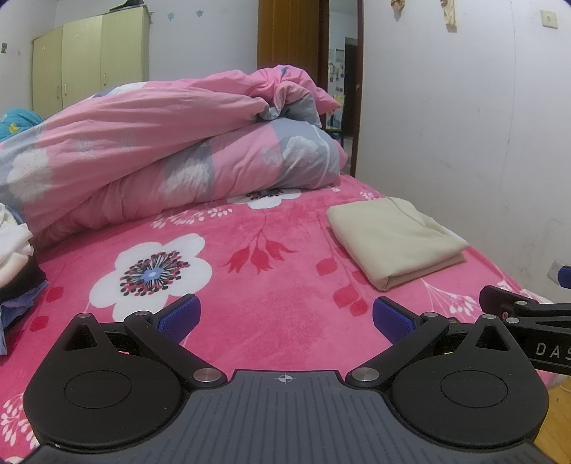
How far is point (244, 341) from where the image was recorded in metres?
0.333

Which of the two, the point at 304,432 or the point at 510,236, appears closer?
the point at 304,432

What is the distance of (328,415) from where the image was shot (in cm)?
4.4

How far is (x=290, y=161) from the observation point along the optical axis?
2.403ft

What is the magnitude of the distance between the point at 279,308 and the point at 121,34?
225.4 centimetres

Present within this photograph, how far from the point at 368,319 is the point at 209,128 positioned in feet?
1.877

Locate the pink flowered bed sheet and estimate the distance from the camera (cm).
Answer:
(285, 285), 43.8 cm

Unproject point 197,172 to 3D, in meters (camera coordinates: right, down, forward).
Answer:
(-0.222, -0.155, 0.632)

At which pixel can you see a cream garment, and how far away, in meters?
(394,240), 0.473 meters

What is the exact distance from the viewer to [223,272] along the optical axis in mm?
468

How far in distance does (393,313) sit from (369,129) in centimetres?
198.6

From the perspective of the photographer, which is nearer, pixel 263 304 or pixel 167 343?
pixel 167 343

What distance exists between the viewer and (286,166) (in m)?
0.734

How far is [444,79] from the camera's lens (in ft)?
3.520

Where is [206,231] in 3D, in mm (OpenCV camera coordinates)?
(-180, -8, 585)

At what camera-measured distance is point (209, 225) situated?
0.606 metres

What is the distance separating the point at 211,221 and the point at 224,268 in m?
0.181

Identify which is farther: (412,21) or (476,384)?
(412,21)

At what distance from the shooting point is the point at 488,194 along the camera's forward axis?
101.1cm
